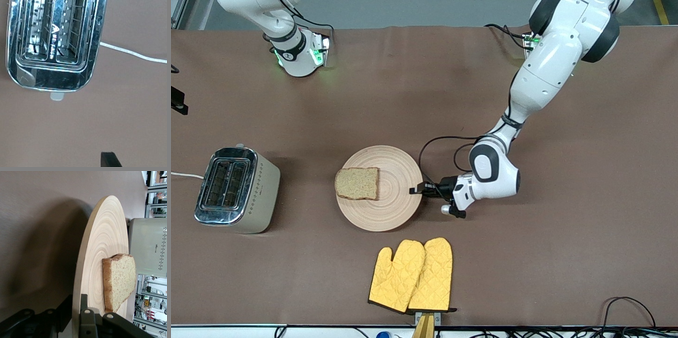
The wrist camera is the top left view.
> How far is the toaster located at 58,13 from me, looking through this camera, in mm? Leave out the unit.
416
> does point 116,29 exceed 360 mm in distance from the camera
Yes
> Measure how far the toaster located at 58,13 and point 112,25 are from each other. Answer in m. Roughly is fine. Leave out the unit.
0.24
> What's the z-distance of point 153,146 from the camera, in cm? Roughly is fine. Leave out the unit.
74
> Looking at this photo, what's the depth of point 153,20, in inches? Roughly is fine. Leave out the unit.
25
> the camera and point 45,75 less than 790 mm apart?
Yes
